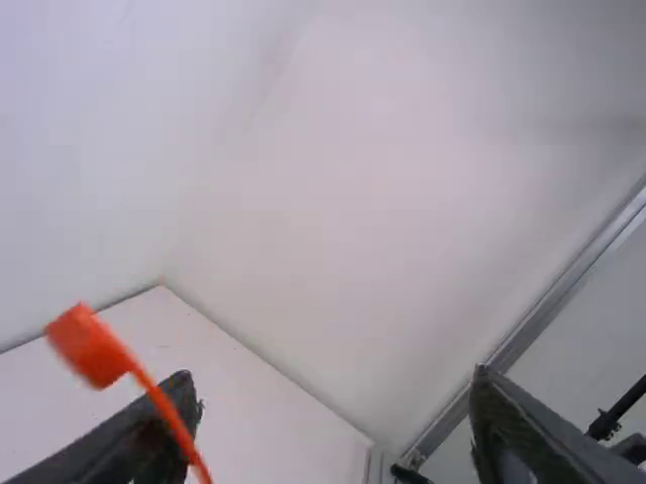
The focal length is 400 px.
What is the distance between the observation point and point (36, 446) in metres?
0.534

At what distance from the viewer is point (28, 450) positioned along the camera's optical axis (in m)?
0.524

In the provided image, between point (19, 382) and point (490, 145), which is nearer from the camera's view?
point (19, 382)

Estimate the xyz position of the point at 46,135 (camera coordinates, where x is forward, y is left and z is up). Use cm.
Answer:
(47.2, 34.5, 13.4)

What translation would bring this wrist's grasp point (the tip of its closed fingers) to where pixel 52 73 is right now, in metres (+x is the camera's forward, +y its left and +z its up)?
(0.337, 0.309, 0.226)

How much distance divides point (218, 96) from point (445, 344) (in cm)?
73.3

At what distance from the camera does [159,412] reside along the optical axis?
73mm

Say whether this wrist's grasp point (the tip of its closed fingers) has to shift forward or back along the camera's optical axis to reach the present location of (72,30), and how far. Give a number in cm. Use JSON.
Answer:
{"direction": "forward", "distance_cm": 32.9}

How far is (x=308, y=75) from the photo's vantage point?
0.903 m

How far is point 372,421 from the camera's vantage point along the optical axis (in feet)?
3.215

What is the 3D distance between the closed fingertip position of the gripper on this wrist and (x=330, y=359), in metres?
0.925

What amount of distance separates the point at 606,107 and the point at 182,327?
3.418 feet

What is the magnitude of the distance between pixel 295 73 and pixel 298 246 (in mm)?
405

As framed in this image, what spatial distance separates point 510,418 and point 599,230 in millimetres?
921

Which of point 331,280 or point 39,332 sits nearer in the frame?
point 39,332

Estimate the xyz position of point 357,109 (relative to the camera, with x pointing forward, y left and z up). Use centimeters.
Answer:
(89.3, -5.9, 31.0)

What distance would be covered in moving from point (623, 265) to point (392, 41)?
0.684 metres

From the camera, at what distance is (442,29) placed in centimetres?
83.4

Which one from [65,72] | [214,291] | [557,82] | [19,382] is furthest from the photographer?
[214,291]

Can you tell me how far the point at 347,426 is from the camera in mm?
984

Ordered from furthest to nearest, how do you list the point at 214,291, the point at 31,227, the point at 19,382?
1. the point at 214,291
2. the point at 19,382
3. the point at 31,227

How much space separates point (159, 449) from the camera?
0.075 m

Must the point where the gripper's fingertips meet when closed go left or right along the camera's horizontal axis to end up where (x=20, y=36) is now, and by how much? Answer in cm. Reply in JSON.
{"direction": "left", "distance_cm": 30.4}

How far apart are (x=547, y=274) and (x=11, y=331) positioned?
102.4 cm

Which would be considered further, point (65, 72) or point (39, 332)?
point (39, 332)

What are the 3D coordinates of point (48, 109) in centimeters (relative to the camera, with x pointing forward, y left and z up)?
(45.3, 32.9, 15.9)

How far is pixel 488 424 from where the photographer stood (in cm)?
8.2
